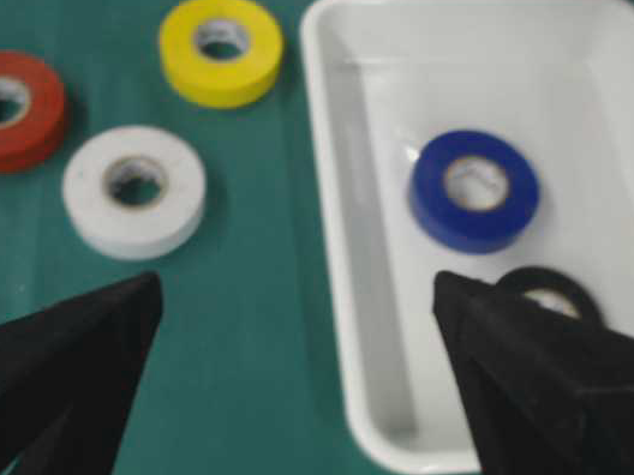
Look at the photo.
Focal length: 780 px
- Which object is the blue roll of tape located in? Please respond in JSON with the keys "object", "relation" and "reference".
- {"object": "blue roll of tape", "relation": "in", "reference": "white tray"}
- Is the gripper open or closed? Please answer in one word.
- Open
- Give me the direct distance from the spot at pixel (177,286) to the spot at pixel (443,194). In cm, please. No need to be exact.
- 16 centimeters.
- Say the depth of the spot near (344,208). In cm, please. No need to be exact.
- 41 centimeters.
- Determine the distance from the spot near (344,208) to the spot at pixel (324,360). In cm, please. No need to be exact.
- 8 centimeters.
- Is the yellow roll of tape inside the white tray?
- No, it is outside the tray.
